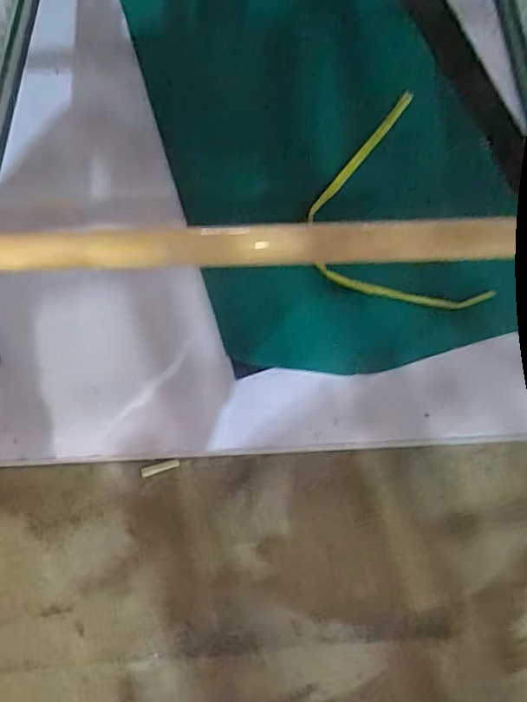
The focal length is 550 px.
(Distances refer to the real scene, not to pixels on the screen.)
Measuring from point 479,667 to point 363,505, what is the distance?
0.194m

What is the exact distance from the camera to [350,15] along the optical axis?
3.051 ft

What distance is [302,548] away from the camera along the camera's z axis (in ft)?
1.980

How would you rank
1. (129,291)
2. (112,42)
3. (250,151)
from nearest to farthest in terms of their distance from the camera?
(129,291), (112,42), (250,151)

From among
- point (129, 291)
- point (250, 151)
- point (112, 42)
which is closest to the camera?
point (129, 291)

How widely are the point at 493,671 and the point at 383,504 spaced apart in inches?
7.62

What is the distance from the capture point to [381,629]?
57.8cm

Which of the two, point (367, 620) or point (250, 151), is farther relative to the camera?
point (250, 151)

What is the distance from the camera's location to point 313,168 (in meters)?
1.153

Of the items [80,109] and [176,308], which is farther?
[80,109]

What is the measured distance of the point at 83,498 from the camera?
2.060 ft

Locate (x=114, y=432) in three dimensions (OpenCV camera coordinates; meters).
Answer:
(-0.162, 0.088, 0.602)

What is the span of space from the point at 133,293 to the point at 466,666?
546 mm

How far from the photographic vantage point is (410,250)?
0.394 metres

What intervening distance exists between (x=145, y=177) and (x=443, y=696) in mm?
702

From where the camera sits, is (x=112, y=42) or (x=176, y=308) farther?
(x=112, y=42)

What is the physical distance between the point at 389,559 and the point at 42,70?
78.8 cm

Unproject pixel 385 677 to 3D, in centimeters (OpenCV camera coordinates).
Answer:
(12.5, 33.4, 56.5)

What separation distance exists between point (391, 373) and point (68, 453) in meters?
0.369

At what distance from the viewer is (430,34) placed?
3.049 feet

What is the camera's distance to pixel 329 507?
611 mm

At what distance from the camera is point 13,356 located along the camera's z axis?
2.145 feet

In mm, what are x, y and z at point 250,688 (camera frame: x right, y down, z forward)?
(-13, 346, 565)
